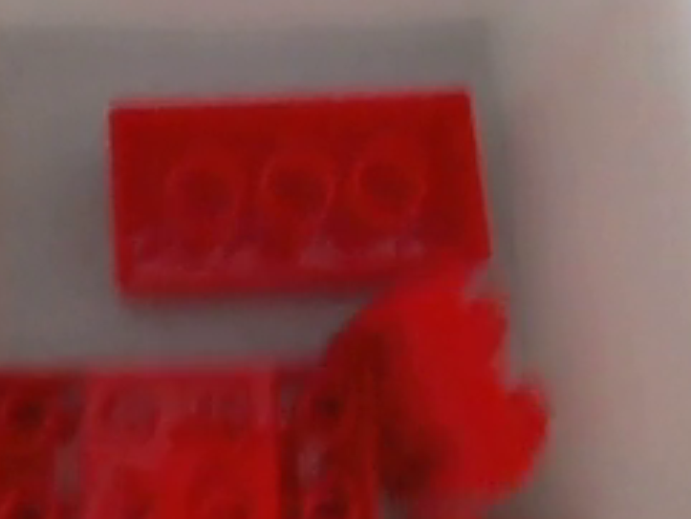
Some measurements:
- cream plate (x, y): not in this picture
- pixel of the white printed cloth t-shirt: not in the image
